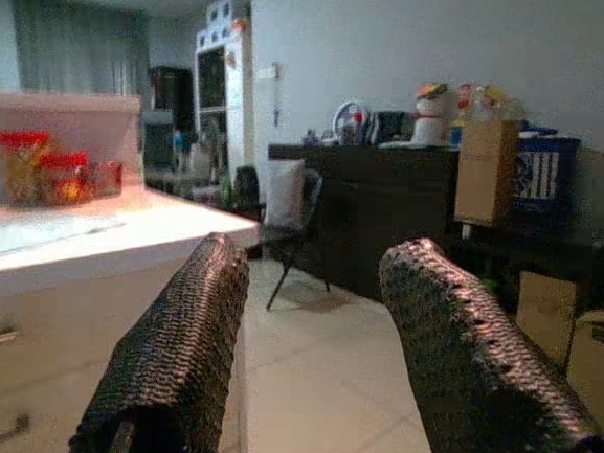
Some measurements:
the surface at 115,157 z-depth - 993mm.
farther from viewpoint the surface at 141,250 vs the surface at 154,310 - The surface at 141,250.
distance camera to the surface at 81,294 - 547mm.
distance the surface at 124,146 to the surface at 141,250 - 518mm.
the surface at 110,233 observed depth - 627mm.
distance camera to the surface at 135,110 - 995mm.
depth of the surface at 124,146 - 1002mm.
the surface at 110,233 to the surface at 115,157 dist - 435mm.
